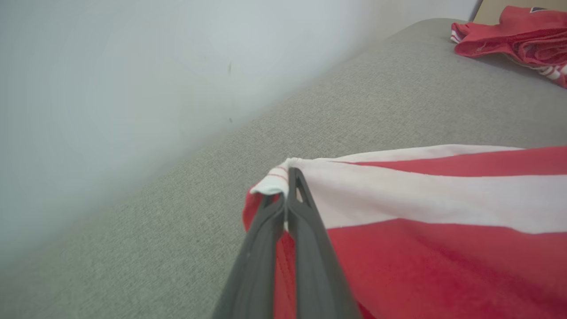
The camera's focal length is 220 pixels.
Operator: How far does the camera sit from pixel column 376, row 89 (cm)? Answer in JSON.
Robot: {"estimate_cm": 29.3}
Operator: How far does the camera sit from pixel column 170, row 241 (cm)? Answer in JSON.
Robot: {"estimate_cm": 16.9}
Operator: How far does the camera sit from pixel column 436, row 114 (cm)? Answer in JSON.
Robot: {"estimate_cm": 25.0}
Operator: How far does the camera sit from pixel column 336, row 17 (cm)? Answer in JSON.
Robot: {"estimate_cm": 44.6}
